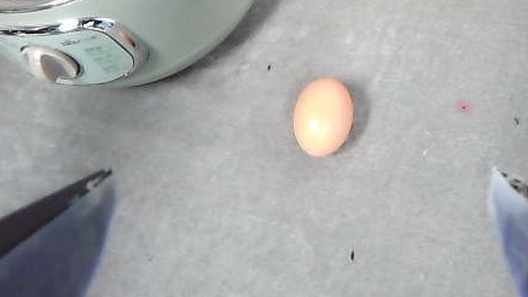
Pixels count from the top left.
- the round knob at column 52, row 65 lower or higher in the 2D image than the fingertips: higher
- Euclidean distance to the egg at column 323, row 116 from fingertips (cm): 24.5
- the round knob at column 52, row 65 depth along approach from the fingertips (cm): 24.6
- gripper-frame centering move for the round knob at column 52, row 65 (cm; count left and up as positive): (18.3, -5.8)
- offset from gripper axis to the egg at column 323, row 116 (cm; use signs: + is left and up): (-0.6, -8.9)
